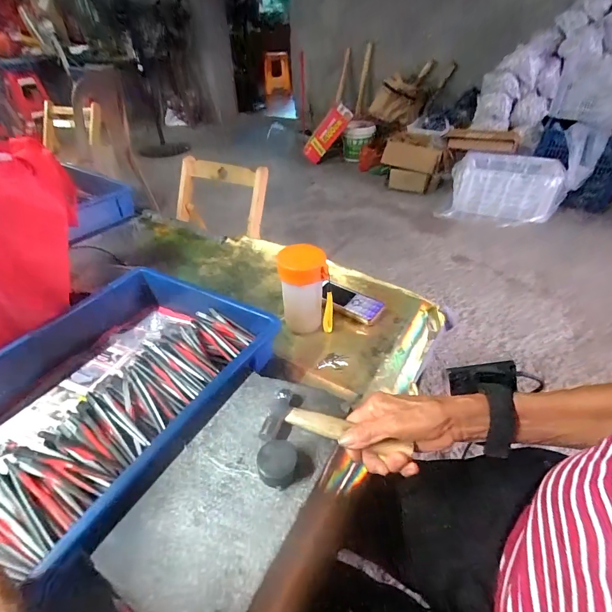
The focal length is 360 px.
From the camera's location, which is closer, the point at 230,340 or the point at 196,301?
the point at 230,340

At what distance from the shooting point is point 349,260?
164.2 centimetres

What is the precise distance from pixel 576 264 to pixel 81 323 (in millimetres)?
2023

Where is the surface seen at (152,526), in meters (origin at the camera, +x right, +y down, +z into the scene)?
(-0.134, 0.191, 0.309)

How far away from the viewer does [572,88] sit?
78.07 inches

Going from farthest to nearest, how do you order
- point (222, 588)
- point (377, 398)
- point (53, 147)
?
1. point (53, 147)
2. point (377, 398)
3. point (222, 588)

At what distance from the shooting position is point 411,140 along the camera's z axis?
8.400 feet

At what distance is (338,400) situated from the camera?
0.410 metres

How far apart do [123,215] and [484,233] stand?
5.971 feet

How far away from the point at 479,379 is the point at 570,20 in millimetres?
2630

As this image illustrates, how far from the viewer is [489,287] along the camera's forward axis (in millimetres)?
1572

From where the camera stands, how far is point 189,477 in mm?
342

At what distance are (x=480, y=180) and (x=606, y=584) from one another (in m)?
2.232

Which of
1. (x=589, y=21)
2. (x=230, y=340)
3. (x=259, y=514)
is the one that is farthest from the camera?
(x=589, y=21)

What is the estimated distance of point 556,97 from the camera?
6.650 ft

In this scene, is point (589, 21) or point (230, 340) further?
point (589, 21)

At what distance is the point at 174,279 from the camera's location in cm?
56.5

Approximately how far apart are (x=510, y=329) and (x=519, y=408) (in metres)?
1.173

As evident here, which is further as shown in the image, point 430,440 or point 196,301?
point 196,301

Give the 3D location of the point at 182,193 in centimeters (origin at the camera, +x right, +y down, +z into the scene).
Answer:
(-47.7, -43.3, 136.8)

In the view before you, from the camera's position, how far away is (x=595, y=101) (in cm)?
191.5

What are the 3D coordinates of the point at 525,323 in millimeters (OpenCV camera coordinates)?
(849, 68, 1375)

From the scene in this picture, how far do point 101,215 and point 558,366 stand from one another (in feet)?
4.813
